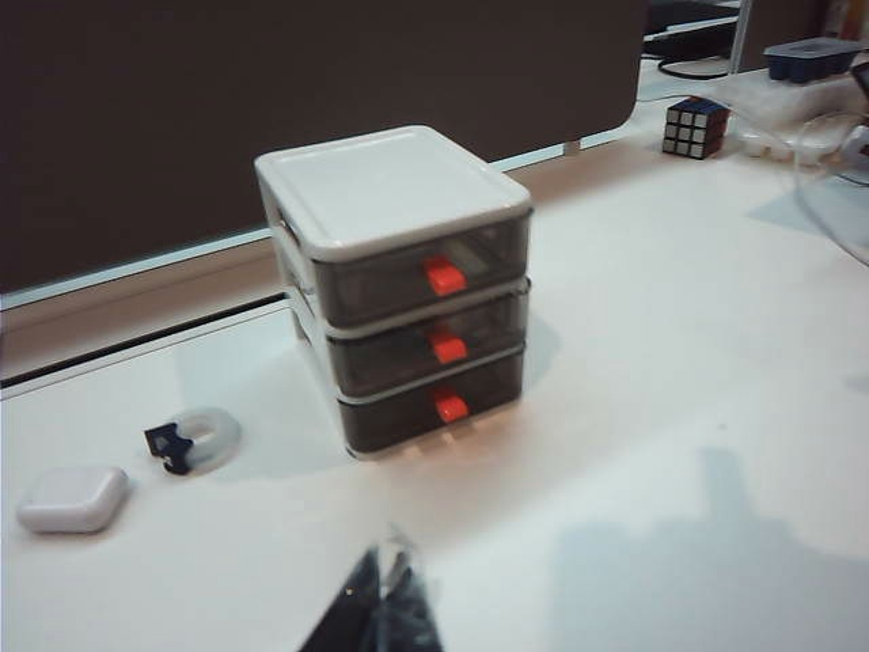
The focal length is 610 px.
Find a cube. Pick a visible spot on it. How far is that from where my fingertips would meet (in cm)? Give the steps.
Where the fingertips would meet: at (385, 574), depth ≈ 9.5 cm
Cube: at (693, 125), depth ≈ 80.5 cm
Forward = object depth - fingertip depth = 80.5 - 9.5 = 71.0 cm
Right of the fingertips ≈ 33.0 cm
Down from the fingertips ≈ -30.0 cm
Total distance = √(forward² + right² + down²) = √(71.0² + 33.0² + (-30.0)²) = 83.8 cm
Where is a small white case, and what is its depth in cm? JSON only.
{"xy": [75, 499], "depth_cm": 36.2}
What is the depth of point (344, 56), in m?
0.620
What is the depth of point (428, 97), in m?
0.686
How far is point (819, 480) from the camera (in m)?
0.373
